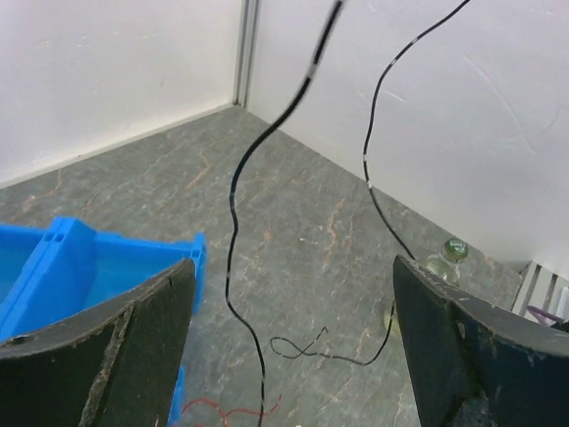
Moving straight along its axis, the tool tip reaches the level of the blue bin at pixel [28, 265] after 12.4 cm.
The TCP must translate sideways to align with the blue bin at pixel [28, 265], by 25.7 cm left.
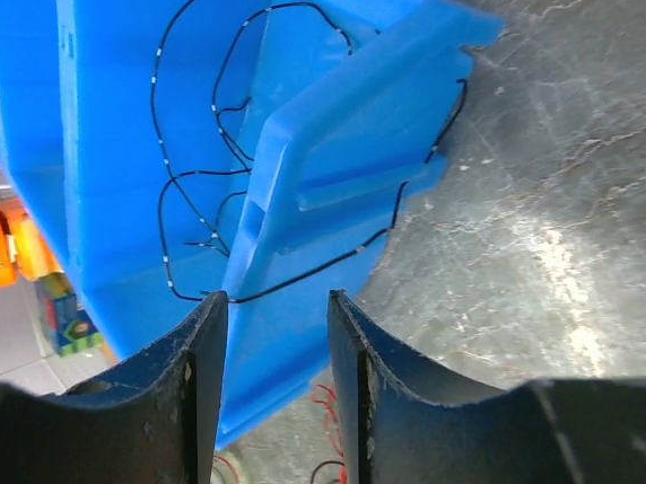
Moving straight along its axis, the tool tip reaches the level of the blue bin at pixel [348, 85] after 3.1 cm.
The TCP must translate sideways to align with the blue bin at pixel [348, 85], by 2.1 cm right.
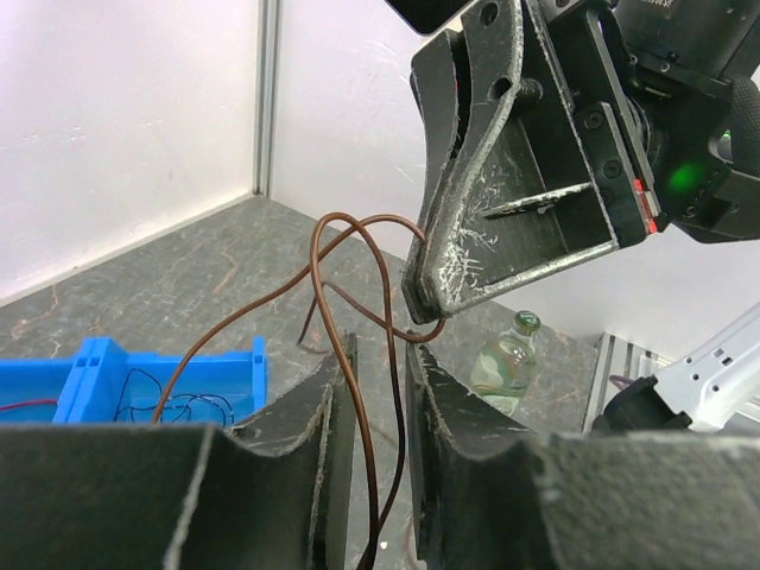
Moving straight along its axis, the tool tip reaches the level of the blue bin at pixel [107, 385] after 12.3 cm.
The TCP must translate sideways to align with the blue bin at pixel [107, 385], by 25.2 cm left.
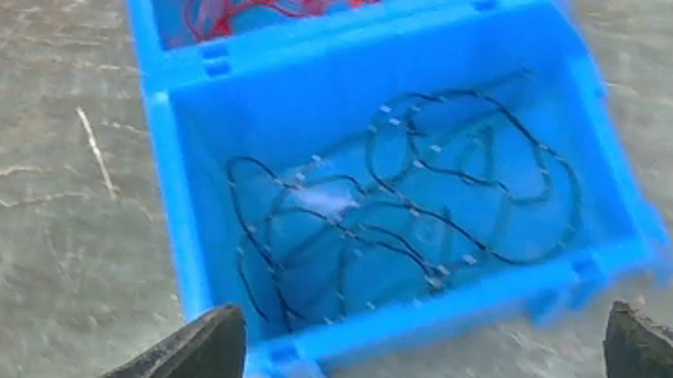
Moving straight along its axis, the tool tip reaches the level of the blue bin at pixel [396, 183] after 22.3 cm.
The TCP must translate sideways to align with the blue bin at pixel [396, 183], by 1.7 cm left.
